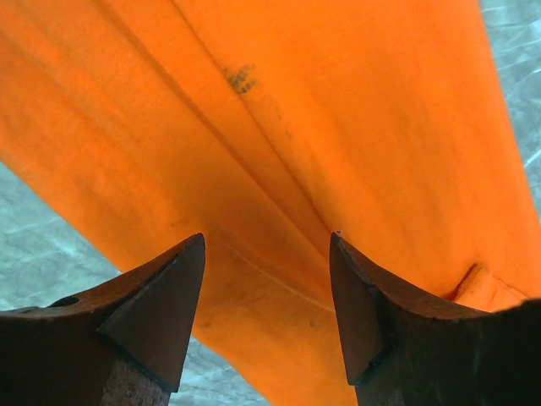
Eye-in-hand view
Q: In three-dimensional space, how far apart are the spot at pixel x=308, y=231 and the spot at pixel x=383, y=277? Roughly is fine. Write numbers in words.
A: Eight centimetres.
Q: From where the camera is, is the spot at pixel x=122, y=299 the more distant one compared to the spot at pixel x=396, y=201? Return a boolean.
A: False
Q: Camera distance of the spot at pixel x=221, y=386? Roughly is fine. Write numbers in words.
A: Twenty centimetres.
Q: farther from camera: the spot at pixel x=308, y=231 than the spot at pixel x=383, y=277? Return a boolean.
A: True
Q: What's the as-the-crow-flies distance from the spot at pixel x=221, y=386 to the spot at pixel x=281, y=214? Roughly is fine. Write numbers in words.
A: Twelve centimetres.
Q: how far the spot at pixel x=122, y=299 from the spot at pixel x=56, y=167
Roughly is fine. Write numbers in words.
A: Nine centimetres.
